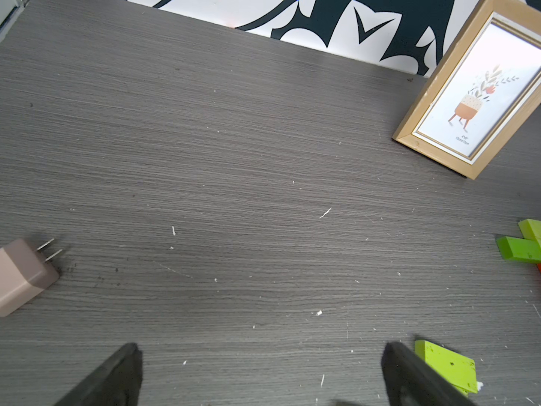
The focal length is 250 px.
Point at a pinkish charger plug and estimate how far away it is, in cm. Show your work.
Pixel: (8, 278)
Opposite edges: (0, 249), (33, 297)
Apparent size = √((33 - 0)² + (297 - 249)²) = 58 px
Actual size ≈ 4.5 cm
Distance = focal length × actual size / apparent size = 250 × 4.5 / 58 = 19.4 cm
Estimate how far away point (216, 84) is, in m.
0.382
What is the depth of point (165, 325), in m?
0.229
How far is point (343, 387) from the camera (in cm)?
24.0
